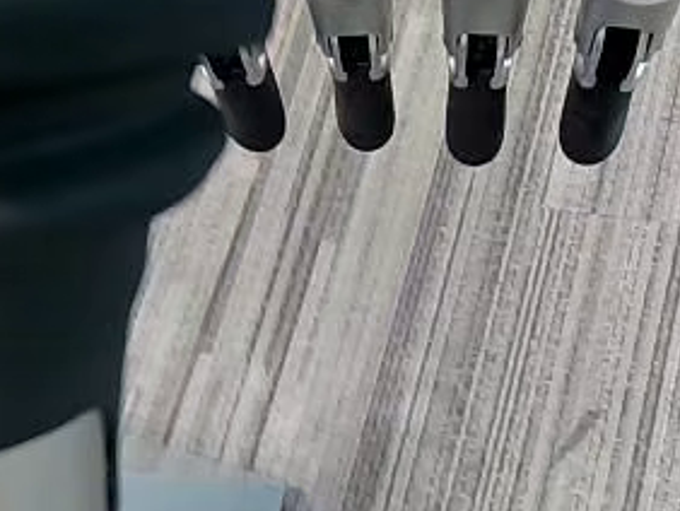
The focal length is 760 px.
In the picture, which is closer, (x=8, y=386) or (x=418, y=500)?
(x=8, y=386)

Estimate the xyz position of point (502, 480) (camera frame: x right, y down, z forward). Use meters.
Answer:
(0.128, 0.176, 0.571)

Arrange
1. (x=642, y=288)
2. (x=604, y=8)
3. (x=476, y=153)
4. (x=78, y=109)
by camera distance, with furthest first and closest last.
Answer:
(x=642, y=288) → (x=476, y=153) → (x=604, y=8) → (x=78, y=109)

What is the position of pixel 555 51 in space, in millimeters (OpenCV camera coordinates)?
(192, -179, 674)

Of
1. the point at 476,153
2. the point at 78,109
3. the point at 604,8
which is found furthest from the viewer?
the point at 476,153

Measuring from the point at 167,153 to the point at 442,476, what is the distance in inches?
22.17

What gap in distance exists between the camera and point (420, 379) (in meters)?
0.626

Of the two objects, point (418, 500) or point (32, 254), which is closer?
point (32, 254)

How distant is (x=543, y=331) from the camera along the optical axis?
597 mm

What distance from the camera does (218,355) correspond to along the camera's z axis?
720mm

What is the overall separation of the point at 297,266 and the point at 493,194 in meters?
0.192

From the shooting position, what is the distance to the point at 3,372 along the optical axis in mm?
66

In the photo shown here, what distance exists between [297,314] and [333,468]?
0.146 meters

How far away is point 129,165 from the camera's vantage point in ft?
0.215

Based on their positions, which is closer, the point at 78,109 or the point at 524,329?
the point at 78,109

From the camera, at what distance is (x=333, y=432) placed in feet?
2.110

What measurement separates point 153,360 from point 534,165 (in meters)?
0.403

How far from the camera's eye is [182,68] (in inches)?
2.66

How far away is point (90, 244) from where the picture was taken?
2.58 inches

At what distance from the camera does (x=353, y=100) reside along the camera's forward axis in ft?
0.590

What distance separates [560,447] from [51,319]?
21.70 inches

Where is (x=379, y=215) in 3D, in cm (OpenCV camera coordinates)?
(3.8, -3.6, 69.5)

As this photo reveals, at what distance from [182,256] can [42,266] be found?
2.385ft
